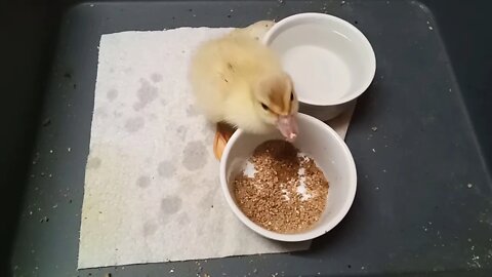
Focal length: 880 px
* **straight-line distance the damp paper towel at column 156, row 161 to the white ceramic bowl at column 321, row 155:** 15.2 centimetres
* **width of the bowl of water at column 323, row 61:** 10.1 centimetres
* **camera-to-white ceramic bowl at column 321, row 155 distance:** 78.5 centimetres
